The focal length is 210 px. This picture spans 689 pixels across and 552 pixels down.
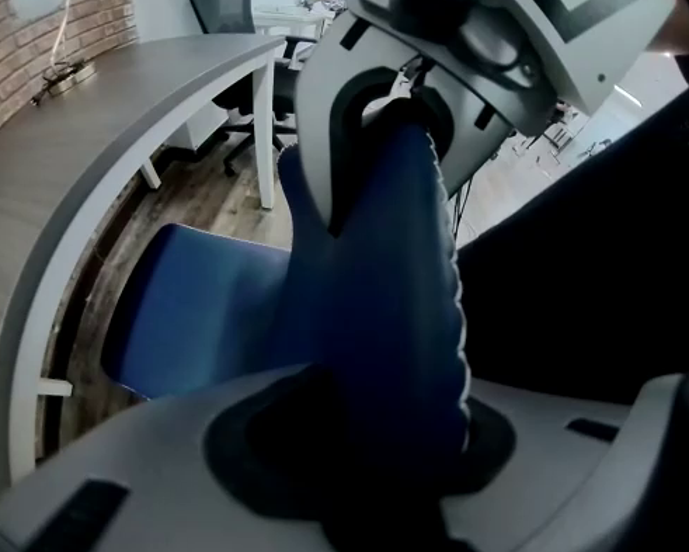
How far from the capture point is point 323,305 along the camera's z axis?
13.0 cm

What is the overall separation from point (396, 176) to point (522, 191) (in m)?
2.645

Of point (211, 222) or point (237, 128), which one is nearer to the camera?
point (211, 222)

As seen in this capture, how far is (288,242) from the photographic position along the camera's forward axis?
3.111ft

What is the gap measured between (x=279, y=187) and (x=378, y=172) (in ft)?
3.630

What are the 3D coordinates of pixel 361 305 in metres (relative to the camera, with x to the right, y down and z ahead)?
(0.008, 0.015, 0.103)

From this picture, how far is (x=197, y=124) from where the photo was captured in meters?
0.862

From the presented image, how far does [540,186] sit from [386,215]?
3.327 metres

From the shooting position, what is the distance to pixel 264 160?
2.430 ft

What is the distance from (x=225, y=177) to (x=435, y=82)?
1.261 meters

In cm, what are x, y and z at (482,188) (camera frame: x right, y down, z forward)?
(120.2, -75.3, 154.7)

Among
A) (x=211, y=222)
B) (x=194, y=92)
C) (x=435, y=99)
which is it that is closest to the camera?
(x=435, y=99)

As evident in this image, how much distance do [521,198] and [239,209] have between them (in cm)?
247.4

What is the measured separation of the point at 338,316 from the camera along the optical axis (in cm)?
11.5

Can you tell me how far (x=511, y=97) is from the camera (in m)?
0.059

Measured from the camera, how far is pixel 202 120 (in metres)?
0.886

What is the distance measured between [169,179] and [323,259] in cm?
136.0

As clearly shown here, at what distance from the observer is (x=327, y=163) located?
9.8cm

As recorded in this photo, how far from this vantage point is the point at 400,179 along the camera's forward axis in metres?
0.098

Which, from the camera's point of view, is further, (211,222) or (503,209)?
(503,209)

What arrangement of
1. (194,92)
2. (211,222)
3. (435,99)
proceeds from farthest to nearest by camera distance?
1. (211,222)
2. (194,92)
3. (435,99)

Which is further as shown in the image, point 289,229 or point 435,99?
point 289,229

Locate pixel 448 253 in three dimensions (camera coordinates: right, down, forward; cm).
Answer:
(4.0, -0.8, 7.6)
